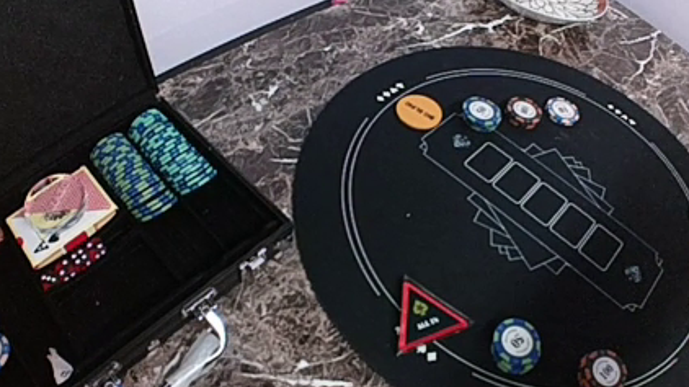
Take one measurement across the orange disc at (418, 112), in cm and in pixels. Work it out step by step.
Actual size: about 4.8 cm
Edges: (397, 112), (441, 112)
Size in pixels = 441 - 397 = 44 px
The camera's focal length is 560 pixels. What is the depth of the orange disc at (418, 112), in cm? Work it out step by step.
Depth = focal length * actual size / size in pixels = 560 * 4.8 / 44 = 61.1 cm
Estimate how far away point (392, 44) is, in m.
0.650
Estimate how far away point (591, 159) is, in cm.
58.7
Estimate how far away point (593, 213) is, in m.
0.543
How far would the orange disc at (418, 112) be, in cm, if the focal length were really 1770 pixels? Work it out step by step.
Depth = focal length * actual size / size in pixels = 1770 * 4.8 / 44 = 193.1 cm
